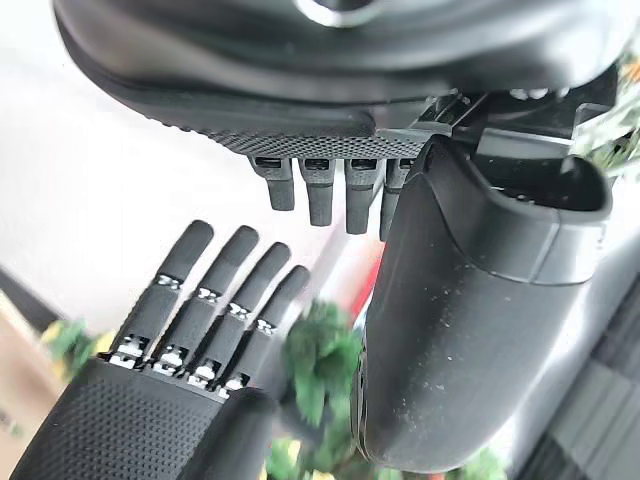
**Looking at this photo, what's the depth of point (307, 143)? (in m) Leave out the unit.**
0.089

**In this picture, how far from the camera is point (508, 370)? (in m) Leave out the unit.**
0.062

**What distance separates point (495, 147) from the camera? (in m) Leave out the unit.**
0.059

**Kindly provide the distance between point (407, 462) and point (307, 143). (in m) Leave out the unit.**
0.092

